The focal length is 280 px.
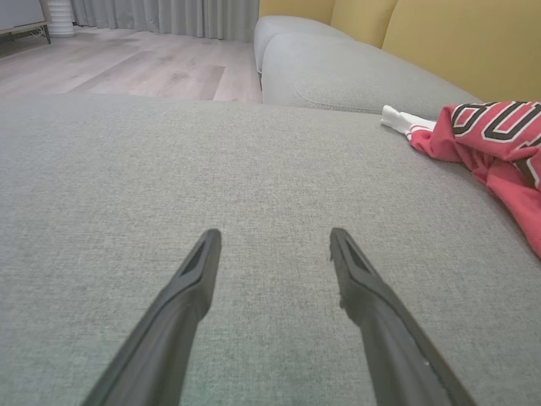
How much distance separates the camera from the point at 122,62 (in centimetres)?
200.7

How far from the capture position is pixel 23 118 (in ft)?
0.966

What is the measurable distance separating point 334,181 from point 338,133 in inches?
4.24

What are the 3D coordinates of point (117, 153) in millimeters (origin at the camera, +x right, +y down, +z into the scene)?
(-133, -43, 242)

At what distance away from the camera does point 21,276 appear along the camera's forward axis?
0.144 m

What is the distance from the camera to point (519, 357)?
0.448 ft

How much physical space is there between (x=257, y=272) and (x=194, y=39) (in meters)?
3.569

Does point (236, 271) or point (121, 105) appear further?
point (121, 105)

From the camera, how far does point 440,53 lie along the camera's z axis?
3.276ft

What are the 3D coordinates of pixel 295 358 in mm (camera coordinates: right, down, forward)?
(12, 74, 127)

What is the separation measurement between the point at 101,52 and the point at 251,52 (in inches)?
52.70

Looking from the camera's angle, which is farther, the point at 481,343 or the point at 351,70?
the point at 351,70

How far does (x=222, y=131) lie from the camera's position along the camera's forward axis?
0.296 meters

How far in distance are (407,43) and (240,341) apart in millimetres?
1492

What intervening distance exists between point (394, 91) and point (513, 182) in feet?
1.649

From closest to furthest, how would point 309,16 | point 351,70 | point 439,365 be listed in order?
point 439,365
point 351,70
point 309,16

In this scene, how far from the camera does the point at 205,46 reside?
9.195 ft

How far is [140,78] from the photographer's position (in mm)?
1738

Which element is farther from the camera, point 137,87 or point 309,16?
point 309,16

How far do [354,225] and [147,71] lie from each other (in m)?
2.102

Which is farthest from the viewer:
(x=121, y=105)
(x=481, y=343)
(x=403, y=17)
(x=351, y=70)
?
(x=403, y=17)

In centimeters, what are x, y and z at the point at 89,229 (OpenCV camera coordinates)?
(-11.4, 1.7, 17.2)

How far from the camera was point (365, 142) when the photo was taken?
302 mm
